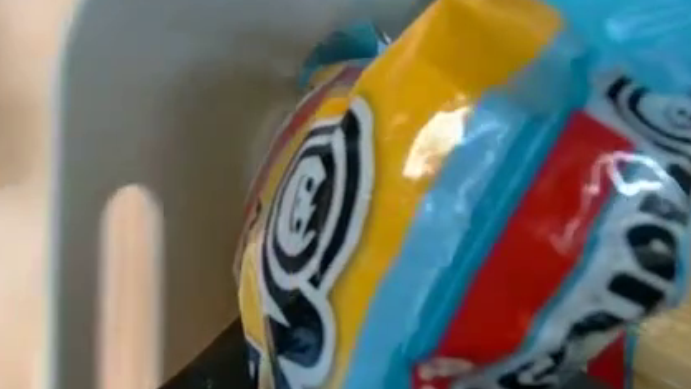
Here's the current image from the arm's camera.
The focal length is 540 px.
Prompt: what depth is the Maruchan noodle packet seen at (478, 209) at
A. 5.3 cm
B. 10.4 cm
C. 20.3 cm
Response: A

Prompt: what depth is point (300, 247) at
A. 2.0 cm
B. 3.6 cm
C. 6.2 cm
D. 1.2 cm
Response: C

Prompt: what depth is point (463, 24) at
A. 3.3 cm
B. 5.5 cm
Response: B

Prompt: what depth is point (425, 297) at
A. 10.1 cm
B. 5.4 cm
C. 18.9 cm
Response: B

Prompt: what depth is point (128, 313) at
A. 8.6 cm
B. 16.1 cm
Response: B

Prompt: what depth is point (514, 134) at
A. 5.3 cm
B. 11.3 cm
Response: A

